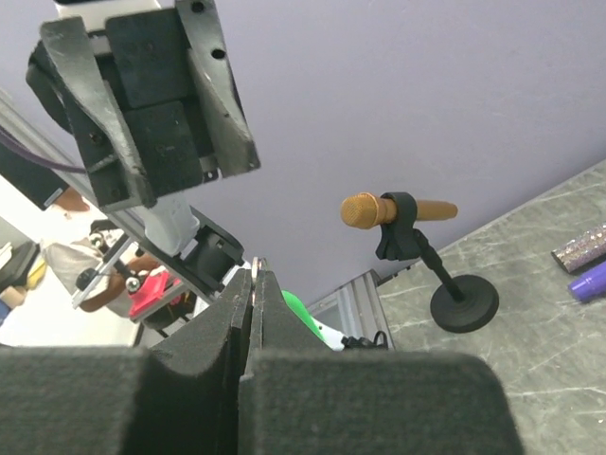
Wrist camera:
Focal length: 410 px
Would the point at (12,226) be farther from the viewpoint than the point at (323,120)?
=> Yep
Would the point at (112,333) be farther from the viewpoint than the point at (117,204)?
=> Yep
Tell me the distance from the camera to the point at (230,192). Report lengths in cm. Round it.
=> 78
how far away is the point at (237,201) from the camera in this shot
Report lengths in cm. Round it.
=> 79
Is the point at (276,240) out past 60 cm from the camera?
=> Yep
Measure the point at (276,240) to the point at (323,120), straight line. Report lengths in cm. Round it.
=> 26
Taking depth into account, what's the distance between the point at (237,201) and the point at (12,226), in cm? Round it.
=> 279
